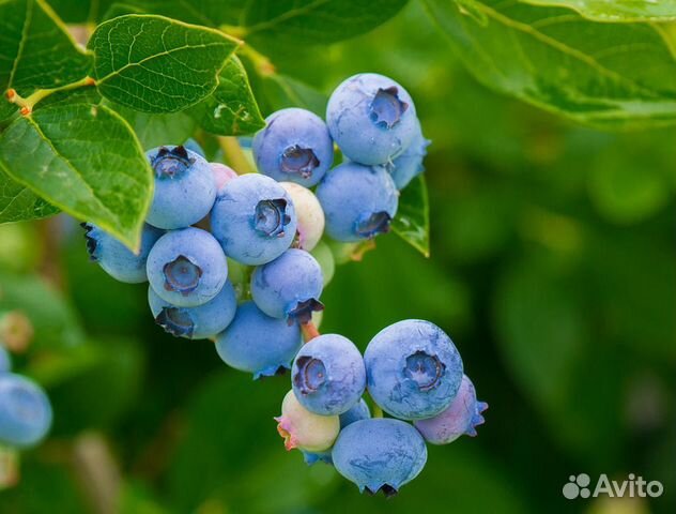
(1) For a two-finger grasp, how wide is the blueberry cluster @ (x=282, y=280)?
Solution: 5.3 cm.
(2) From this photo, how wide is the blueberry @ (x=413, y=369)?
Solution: 1.7 cm.
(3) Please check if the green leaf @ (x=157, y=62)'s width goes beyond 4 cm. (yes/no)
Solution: No.
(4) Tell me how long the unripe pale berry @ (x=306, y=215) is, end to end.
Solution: 1.2 cm.
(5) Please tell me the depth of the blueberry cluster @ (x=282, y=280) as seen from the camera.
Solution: 25.9 cm.
